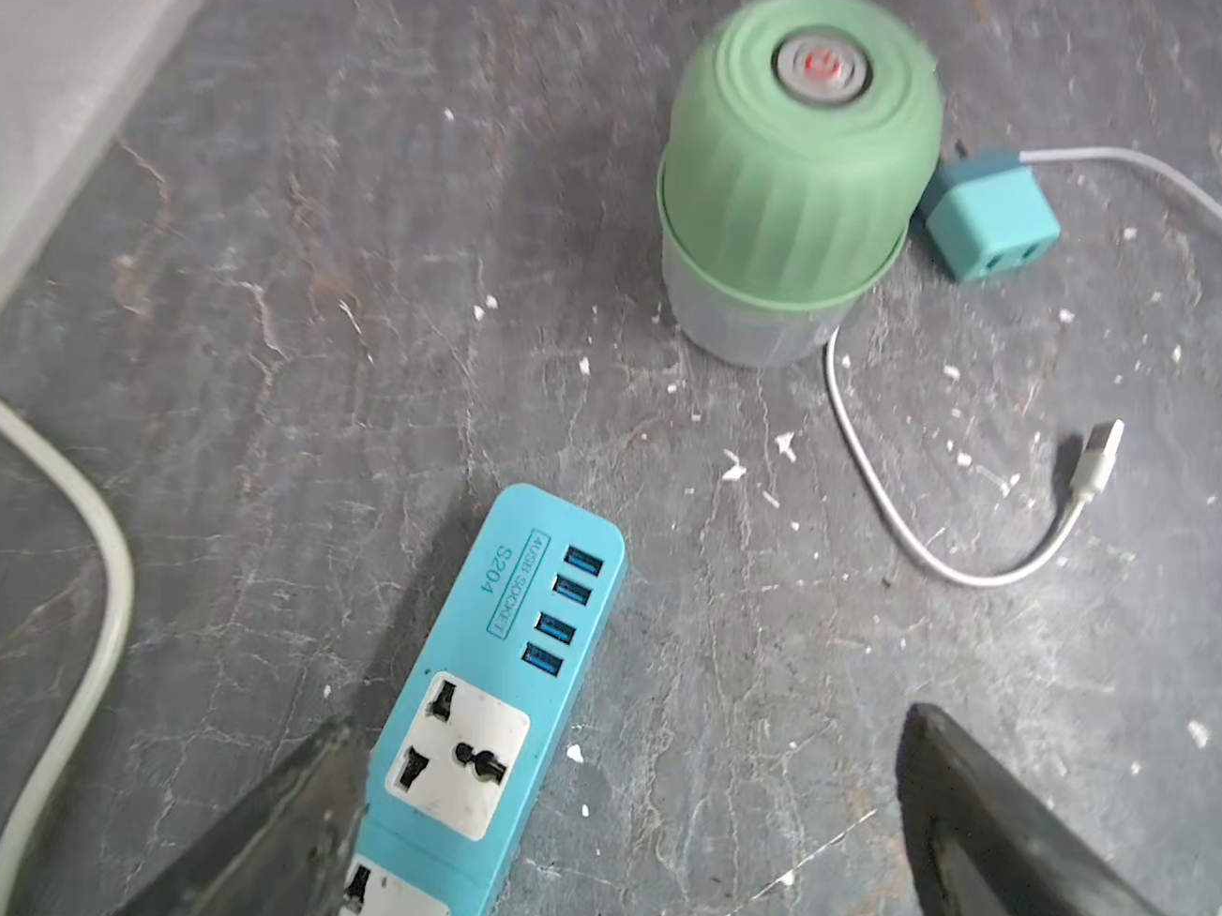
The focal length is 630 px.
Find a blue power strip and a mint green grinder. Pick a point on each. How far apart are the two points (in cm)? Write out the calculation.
Blue power strip: at (476, 724), depth ≈ 19.5 cm
Mint green grinder: at (801, 150), depth ≈ 17.1 cm
Gap in the image plane ≈ 18.4 cm
Depth gap = 19.5 - 17.1 = 2.4 cm
Total distance = sqrt(gap in the image plane^2 + depth gap^2) = sqrt(18.4^2 + 2.4^2) = 18.6 cm
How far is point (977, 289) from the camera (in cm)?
28.6
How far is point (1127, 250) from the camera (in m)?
0.293
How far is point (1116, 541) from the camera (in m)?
0.244
